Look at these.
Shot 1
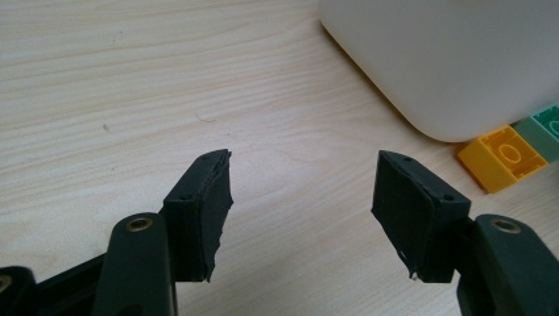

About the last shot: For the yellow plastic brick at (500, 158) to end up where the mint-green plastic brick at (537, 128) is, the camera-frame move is 0.038 m right, 0.020 m up and 0.018 m forward.
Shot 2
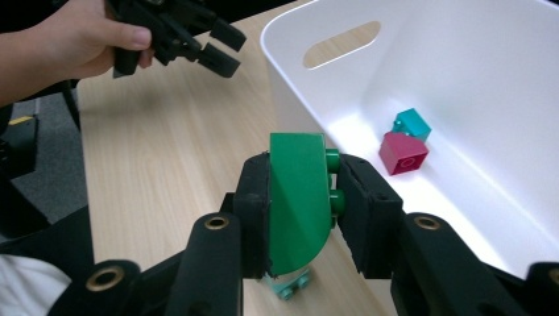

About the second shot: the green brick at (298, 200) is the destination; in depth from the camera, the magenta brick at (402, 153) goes closer
